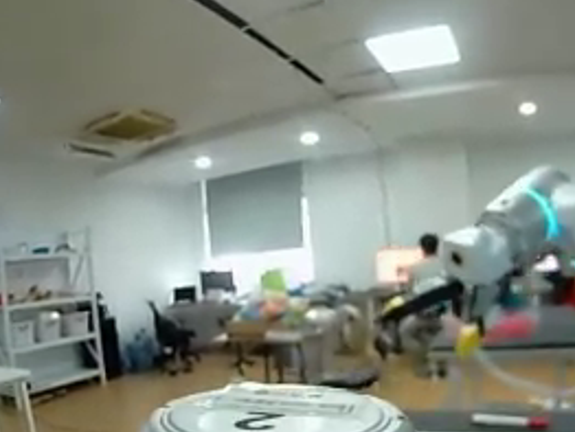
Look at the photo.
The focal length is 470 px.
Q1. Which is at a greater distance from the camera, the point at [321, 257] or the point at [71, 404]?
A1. the point at [321, 257]

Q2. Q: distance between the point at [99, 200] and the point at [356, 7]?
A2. about 13.1 feet

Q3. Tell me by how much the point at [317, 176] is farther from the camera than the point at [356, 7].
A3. about 9.7 feet

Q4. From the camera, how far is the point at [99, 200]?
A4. about 17.8 feet

